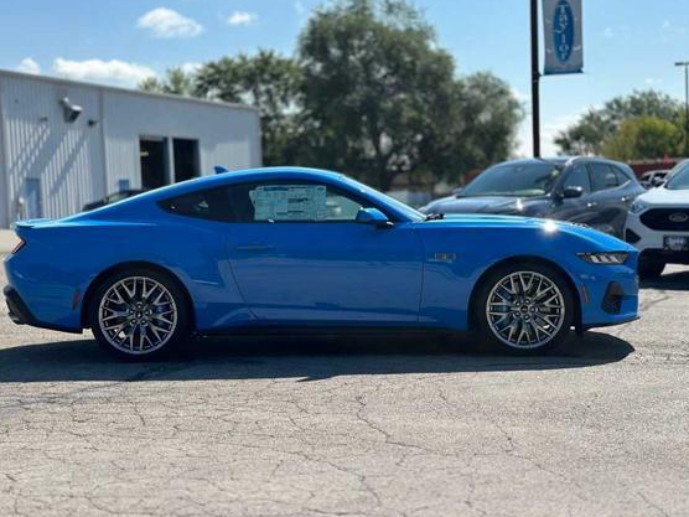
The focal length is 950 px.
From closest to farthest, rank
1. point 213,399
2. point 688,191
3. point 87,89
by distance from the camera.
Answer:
point 213,399 → point 688,191 → point 87,89

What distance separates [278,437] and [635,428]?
1.87 metres

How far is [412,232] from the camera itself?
271 inches

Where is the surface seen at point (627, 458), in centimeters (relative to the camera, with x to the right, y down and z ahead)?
(133, 94, 449)

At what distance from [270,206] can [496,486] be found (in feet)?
11.3

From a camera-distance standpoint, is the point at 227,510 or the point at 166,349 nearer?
the point at 227,510

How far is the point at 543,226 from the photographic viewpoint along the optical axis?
705 centimetres

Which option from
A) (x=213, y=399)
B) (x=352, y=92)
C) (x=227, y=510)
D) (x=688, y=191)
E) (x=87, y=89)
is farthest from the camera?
(x=352, y=92)

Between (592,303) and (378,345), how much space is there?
170 centimetres

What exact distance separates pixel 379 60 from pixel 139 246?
53.4 m

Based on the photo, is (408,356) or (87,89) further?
(87,89)

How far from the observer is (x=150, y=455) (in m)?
4.58

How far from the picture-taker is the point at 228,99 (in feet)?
260

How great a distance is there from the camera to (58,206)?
34387 millimetres

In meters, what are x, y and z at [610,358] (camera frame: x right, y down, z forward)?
(1.93, 0.73, 6.92)

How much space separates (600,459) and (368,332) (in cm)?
269

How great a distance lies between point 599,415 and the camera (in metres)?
5.25

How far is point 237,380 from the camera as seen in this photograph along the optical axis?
20.6 ft

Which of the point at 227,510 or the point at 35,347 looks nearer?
the point at 227,510

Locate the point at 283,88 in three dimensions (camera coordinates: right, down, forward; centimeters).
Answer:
(-499, -1382, 7717)

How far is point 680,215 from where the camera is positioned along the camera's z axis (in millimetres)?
11477

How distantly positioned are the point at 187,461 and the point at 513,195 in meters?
9.01

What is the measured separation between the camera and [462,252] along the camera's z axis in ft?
22.5
